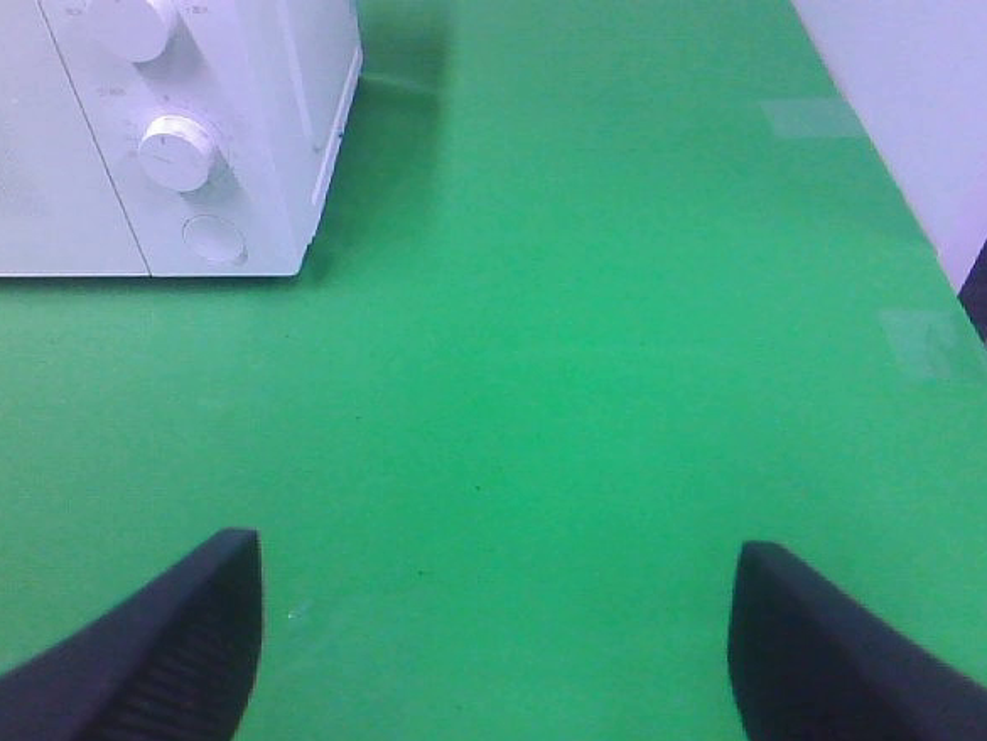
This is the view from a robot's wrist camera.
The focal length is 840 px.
What's the offset between my fingertips and the round button @ 135,29, per axis of my own frame? (in cm)
16.3 left, 8.0 up, 32.4 forward
